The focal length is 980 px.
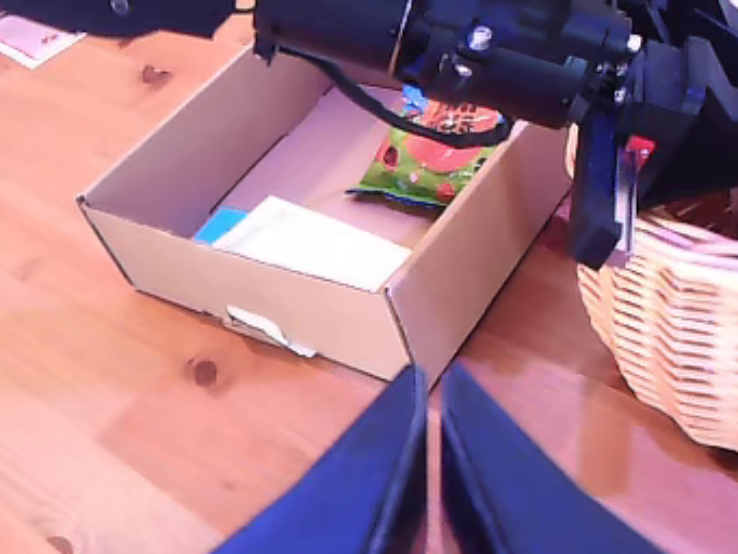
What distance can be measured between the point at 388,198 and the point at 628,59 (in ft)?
0.83

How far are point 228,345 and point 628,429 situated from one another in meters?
0.20

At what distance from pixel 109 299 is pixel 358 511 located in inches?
18.87

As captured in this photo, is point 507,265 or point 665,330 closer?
point 665,330

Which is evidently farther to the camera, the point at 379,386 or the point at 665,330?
the point at 379,386

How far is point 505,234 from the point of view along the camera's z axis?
1.499 ft

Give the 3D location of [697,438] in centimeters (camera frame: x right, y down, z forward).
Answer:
(12.4, 6.0, 37.0)

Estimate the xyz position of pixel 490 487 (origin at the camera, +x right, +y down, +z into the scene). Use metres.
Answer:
(0.012, 0.020, 0.097)

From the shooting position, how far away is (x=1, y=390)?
524 millimetres

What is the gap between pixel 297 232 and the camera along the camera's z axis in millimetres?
535

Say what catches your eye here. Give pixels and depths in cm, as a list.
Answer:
- box [425,284]: 40.7 cm

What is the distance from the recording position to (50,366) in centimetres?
52.5

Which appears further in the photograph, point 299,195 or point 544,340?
point 299,195

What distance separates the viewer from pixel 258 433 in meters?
0.46

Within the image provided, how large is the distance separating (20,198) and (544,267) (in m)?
0.36

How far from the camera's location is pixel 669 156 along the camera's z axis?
11.49 inches

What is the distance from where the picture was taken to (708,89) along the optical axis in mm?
277

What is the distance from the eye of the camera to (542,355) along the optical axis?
1.444 ft
